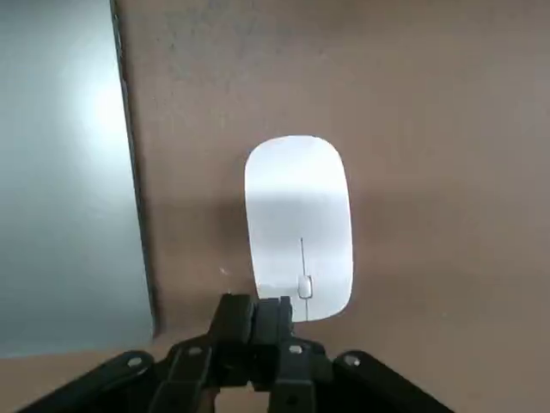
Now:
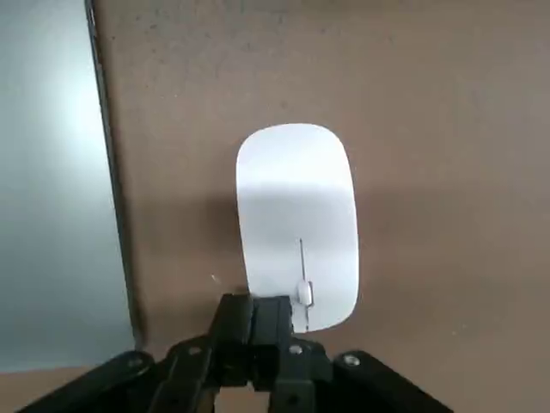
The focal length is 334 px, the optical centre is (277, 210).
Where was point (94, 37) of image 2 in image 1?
[121, 57]
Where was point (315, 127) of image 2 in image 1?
[314, 139]
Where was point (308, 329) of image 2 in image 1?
[307, 319]
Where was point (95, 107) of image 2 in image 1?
[120, 121]
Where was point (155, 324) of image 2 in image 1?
[171, 314]
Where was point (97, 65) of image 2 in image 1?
[121, 83]
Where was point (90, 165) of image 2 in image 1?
[115, 171]
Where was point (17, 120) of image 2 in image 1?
[52, 132]
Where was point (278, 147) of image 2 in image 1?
[281, 156]
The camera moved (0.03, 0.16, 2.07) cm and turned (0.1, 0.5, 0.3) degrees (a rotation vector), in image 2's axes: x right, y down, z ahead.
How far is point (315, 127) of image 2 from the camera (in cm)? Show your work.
Match in image 1: (314, 139)
Lens distortion: small
With the camera's turn undone = (314, 139) rotated by (-0.1, -0.5, -0.3) degrees = (311, 139)
Disparity in y = 139 - 127 = 12 px
Pixels from centre = 139 - 210 = -71 px
Depth = (focal length × move down - pixels from centre × move ahead) / disparity = (334 × 0.16 - (-71) × 2.07) / 12 = (53.44 - (-146.97)) / 12 = 200.41 / 12 = 16.7 cm
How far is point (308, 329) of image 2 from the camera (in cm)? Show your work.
Match in image 1: (307, 319)
Lens distortion: small
With the camera's turn undone = (307, 319) rotated by (-0.1, -0.5, -0.3) degrees = (305, 319)
Disparity in y = 319 - 329 = -10 px
Pixels from centre = 319 - 210 = 109 px
Depth = (focal length × move down - pixels from centre × move ahead) / disparity = (334 × 0.16 - 109 × 2.07) / (-10) = (53.44 - 225.63) / (-10) = -172.19 / (-10) = 17.2 cm
